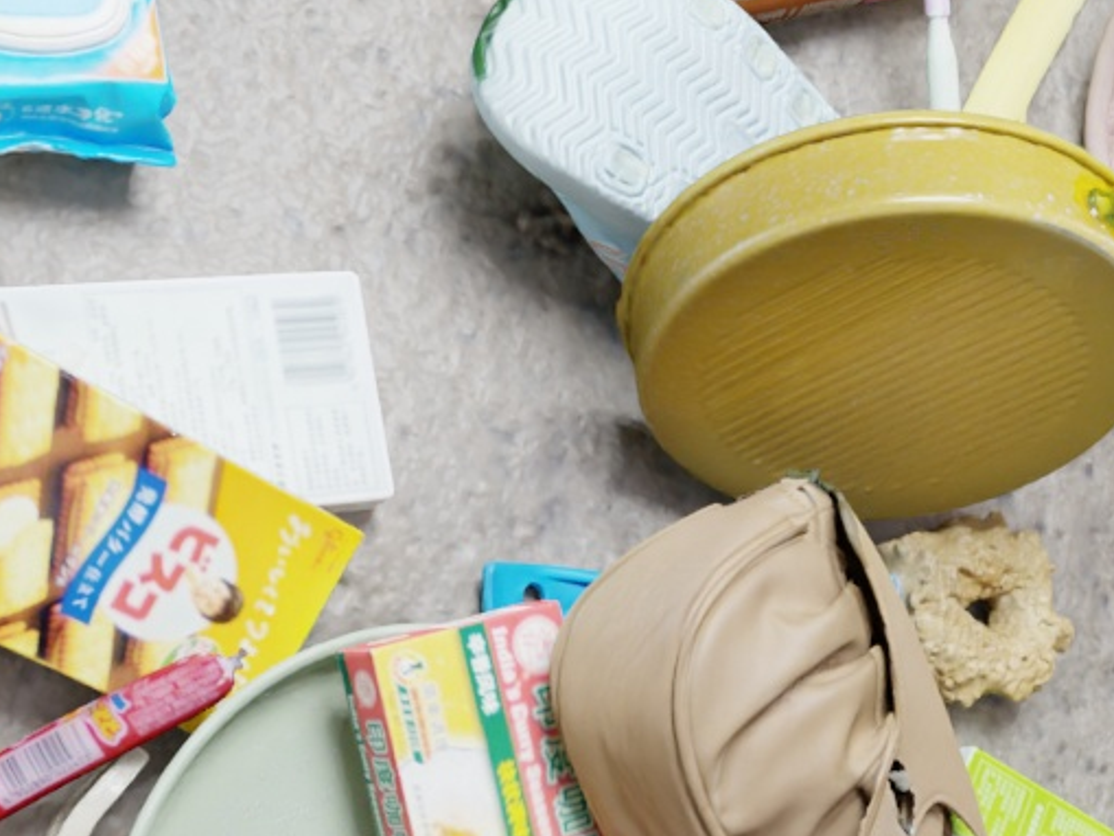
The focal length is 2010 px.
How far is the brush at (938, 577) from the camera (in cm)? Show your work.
Opposite edges: (480, 607), (1047, 551)
Real span across the line of sight ≈ 22.6 cm
Apparent span = sqrt((1047 - 480)^2 + (607 - 551)^2) = 570 px
Distance = focal length * real span / apparent span = 2010 * 22.6 / 570 = 79.7 cm
